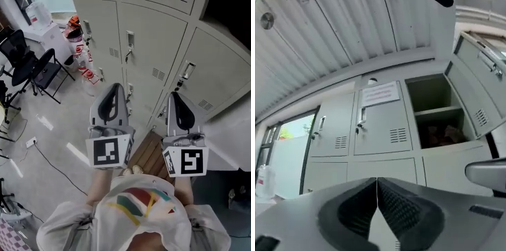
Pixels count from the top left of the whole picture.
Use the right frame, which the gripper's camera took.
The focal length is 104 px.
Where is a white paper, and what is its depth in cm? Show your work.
Position in the image: (379, 93)
Edges: (361, 98), (398, 90)
Size in the image = sqrt((398 - 361)^2 + (98 - 90)^2) = 38 px
Physical size ≈ 21.1 cm
Depth = focal length * physical size / size in the image = 104 * 21.1 / 38 = 57.7 cm
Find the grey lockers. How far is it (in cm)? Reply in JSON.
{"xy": [383, 124], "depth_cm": 48.5}
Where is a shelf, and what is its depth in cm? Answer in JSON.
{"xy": [436, 112], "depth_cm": 49.0}
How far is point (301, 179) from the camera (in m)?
1.294
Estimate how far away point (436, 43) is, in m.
0.966
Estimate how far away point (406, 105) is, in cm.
49.1
